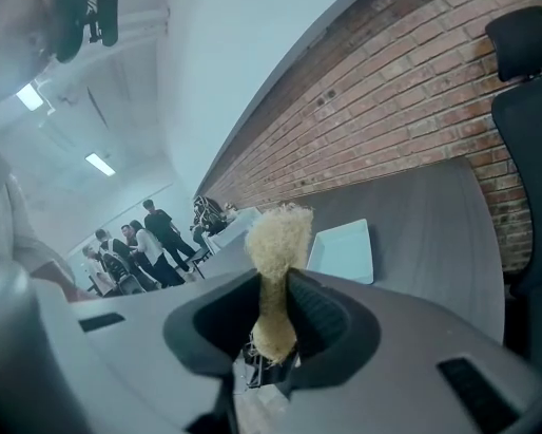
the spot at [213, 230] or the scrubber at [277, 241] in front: scrubber at [277, 241]
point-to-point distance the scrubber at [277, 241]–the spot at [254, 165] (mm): 1300
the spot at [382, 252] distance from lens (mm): 338
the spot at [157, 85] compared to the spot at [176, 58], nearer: spot at [176, 58]
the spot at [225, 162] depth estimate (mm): 1688
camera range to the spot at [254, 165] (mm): 1315
